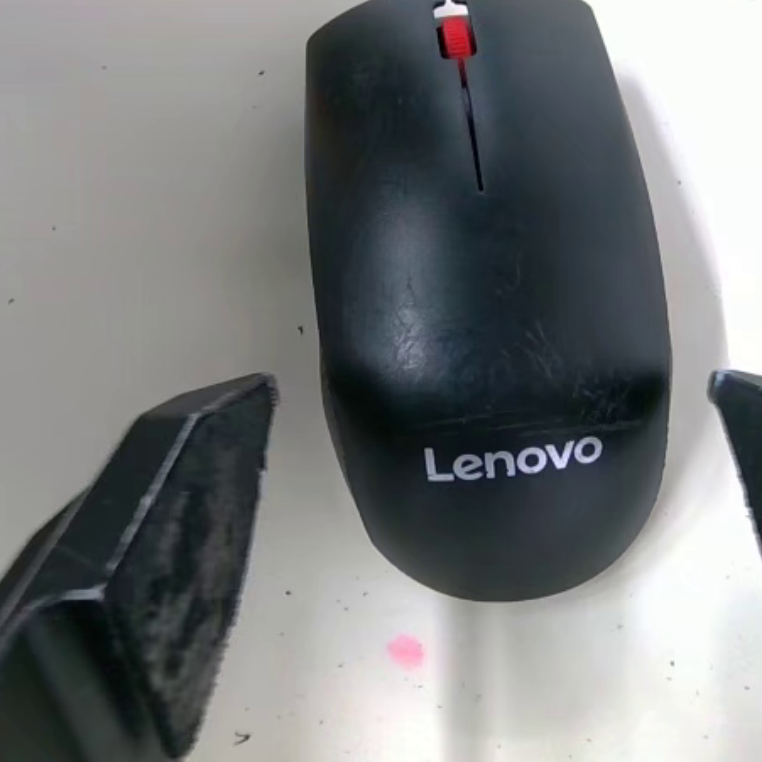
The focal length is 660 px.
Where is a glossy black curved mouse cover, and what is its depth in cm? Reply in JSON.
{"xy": [489, 296], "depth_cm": 10.2}
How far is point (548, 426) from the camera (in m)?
0.096
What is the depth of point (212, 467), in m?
0.072
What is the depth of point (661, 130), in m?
0.139
